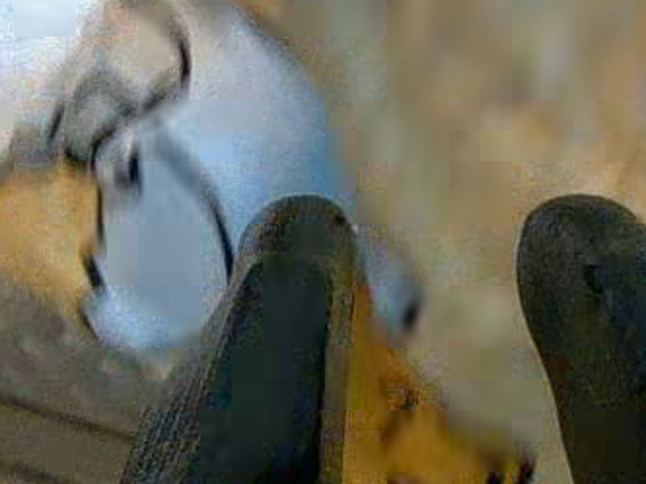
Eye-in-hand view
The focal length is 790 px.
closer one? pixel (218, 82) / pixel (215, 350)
Pixel (215, 350)

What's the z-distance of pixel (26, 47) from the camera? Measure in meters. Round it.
0.46m

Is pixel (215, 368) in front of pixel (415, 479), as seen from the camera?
Yep

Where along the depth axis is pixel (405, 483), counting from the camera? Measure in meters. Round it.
0.34m

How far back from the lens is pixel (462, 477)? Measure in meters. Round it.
0.32m

